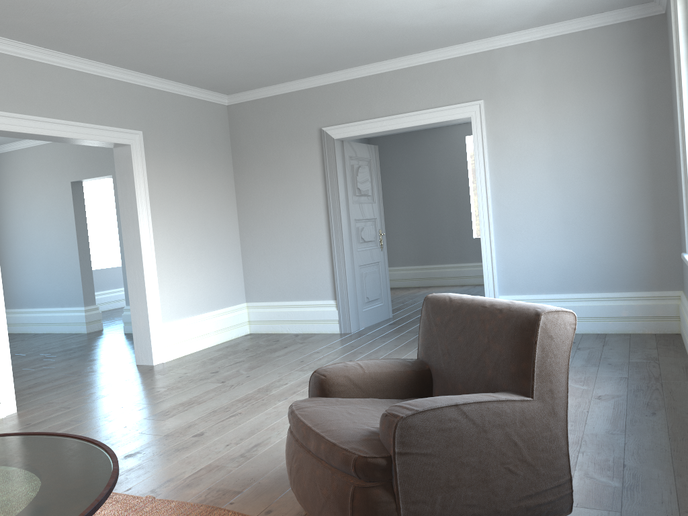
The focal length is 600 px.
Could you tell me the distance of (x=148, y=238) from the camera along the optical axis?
18.4 ft

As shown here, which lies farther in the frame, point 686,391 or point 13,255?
point 13,255

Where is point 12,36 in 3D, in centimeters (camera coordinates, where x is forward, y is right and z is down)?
(436, -243, -159)

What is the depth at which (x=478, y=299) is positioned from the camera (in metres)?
2.42

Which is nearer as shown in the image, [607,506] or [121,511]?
[607,506]

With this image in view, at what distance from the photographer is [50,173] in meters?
8.27

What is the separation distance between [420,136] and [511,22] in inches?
197

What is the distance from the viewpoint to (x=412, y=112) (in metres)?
5.86

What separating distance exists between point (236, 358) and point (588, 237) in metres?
3.38

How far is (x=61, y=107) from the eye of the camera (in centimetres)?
488

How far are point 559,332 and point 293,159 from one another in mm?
4840

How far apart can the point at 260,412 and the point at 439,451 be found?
2.14 m

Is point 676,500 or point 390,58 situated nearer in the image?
point 676,500

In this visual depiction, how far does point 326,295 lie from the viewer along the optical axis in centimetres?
650

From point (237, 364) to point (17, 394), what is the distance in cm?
180

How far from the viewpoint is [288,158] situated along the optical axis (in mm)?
6567

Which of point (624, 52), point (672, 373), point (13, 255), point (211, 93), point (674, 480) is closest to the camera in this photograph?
point (674, 480)

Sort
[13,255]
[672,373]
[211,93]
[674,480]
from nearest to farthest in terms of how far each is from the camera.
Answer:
[674,480], [672,373], [211,93], [13,255]

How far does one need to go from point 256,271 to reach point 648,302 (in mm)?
4033

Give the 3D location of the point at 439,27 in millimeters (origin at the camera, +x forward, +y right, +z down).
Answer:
(5014, 806, -1910)

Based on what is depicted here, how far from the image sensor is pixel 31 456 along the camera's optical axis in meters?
1.93

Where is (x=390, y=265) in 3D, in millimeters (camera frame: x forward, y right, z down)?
(10482, 822, 192)

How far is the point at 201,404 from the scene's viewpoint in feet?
13.6
